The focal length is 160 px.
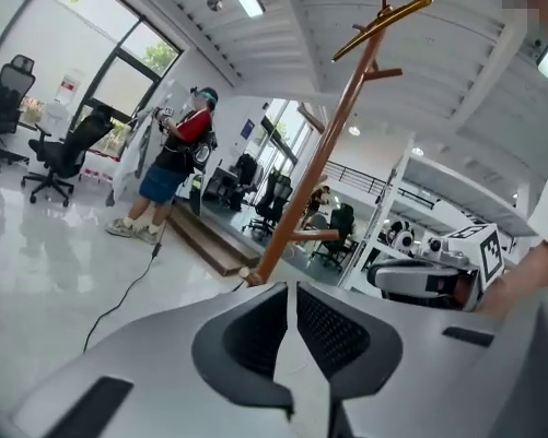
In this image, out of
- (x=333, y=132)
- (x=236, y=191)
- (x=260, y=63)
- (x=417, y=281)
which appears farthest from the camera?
(x=236, y=191)

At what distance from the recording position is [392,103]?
5.097 ft

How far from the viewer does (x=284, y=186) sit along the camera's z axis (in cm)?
298.8

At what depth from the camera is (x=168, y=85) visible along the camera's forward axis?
1.734m

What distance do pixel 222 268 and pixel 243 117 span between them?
11.180 feet

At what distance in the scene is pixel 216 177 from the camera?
11.999 ft

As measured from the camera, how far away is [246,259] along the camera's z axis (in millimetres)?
2058

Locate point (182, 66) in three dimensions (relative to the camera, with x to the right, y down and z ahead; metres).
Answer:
(-1.655, -2.539, 1.955)

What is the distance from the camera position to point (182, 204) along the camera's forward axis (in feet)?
8.778

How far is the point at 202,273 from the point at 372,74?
1923 mm

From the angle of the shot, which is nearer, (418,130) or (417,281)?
(417,281)

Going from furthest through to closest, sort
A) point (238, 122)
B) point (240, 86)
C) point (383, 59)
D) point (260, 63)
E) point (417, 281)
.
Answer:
point (238, 122)
point (240, 86)
point (260, 63)
point (383, 59)
point (417, 281)

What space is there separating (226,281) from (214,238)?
74.0 cm

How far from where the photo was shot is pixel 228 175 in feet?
12.041

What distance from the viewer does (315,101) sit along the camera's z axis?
2.136 metres

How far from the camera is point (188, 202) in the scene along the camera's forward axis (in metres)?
2.951

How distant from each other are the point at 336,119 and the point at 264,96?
318.5 cm

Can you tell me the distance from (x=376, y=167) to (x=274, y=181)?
546.5 cm

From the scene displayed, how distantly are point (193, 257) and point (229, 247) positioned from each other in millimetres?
484

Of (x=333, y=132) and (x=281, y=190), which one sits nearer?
(x=333, y=132)

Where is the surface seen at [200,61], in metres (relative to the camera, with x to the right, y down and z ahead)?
(-1.411, -2.775, 2.101)

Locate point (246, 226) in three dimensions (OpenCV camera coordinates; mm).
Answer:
(-505, 145, 3053)

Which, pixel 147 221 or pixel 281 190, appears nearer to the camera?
pixel 147 221
